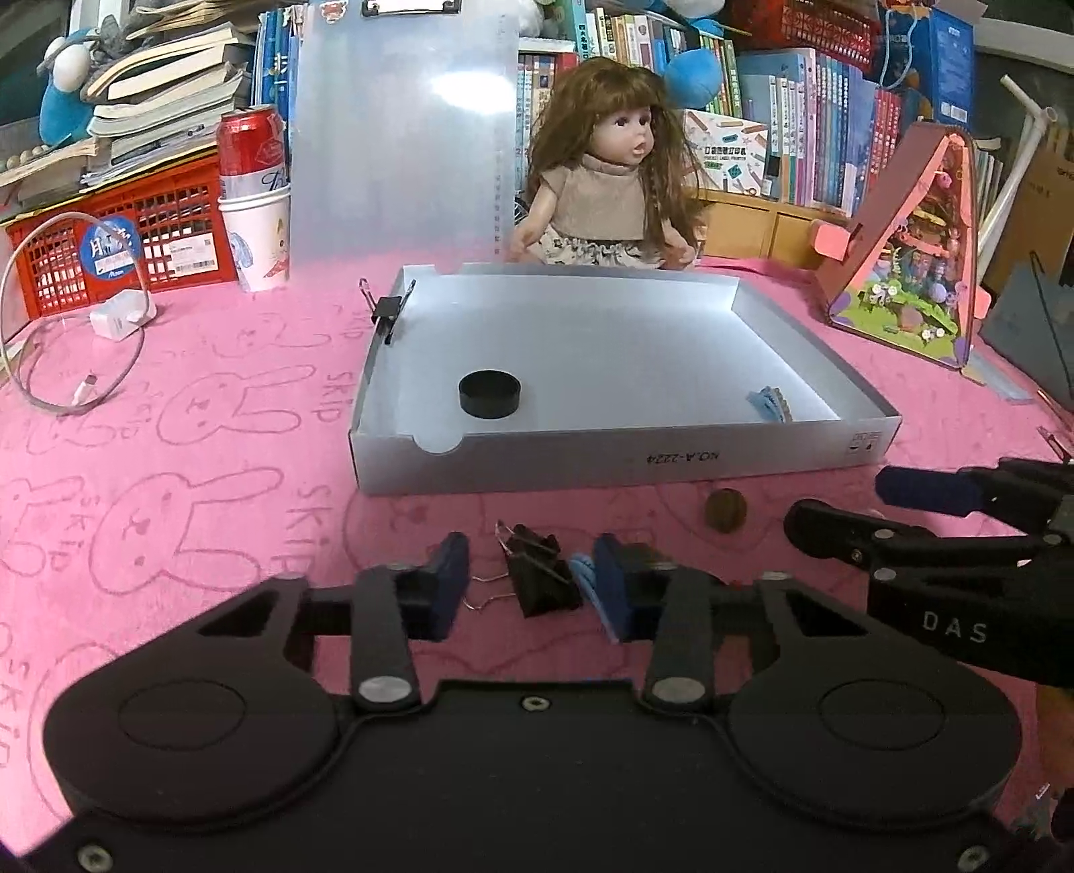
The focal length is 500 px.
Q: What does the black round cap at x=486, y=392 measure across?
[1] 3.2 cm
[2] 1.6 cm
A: 1
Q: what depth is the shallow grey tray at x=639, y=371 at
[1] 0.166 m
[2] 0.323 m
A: 2
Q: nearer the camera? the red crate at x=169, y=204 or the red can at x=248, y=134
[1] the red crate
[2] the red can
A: 2
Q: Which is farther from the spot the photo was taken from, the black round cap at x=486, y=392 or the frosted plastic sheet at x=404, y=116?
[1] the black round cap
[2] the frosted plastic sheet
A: 2
